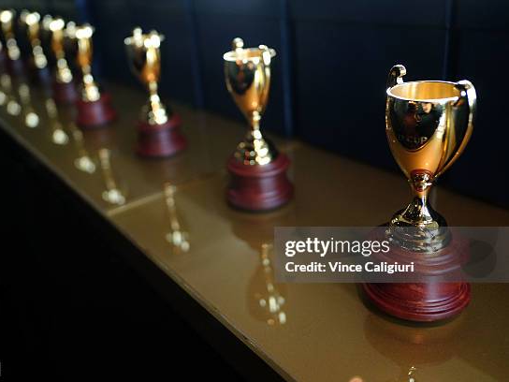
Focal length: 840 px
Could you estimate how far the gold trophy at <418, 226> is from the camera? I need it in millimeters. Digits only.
514

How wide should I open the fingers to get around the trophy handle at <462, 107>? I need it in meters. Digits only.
0.012

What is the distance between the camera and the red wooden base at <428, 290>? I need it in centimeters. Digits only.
50.2

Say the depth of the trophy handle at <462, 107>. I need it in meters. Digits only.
0.478

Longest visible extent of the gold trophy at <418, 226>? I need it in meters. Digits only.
0.142

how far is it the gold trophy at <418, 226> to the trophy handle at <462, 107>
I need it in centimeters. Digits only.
8.0

